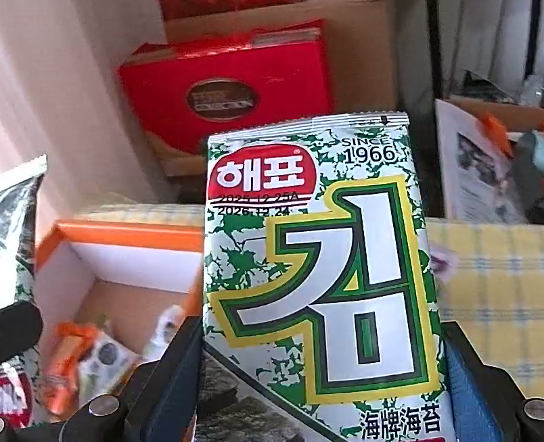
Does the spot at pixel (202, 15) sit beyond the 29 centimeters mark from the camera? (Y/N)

Y

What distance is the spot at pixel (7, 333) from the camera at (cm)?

about 13 centimeters

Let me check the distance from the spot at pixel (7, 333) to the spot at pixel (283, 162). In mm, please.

about 120 millimeters

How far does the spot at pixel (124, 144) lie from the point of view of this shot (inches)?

about 22 inches

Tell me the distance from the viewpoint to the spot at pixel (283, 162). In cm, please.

about 14 centimeters

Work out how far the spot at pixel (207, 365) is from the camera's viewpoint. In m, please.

about 0.11 meters

